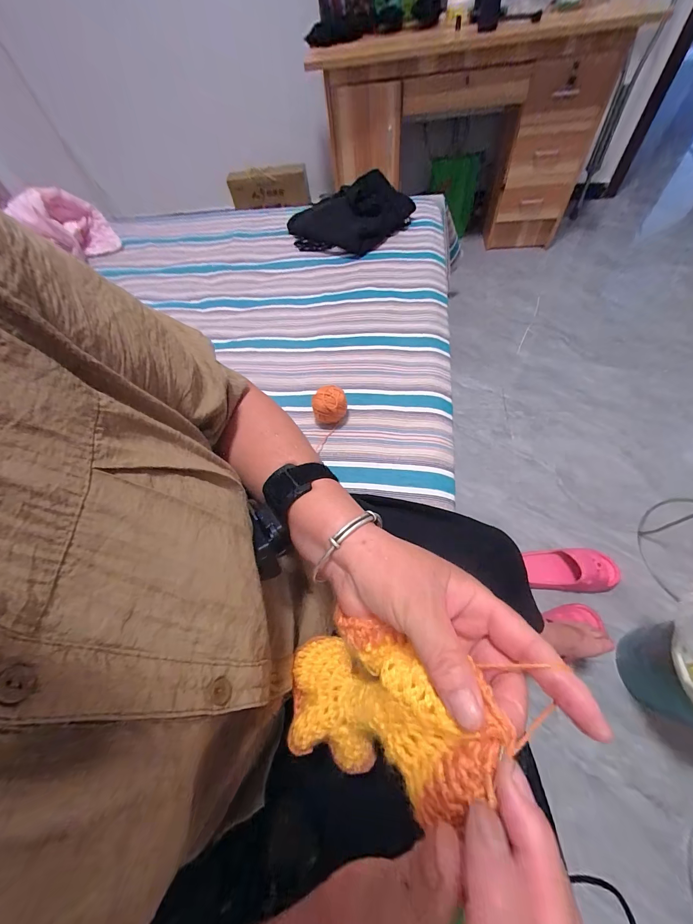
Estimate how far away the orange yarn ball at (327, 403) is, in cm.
60.2
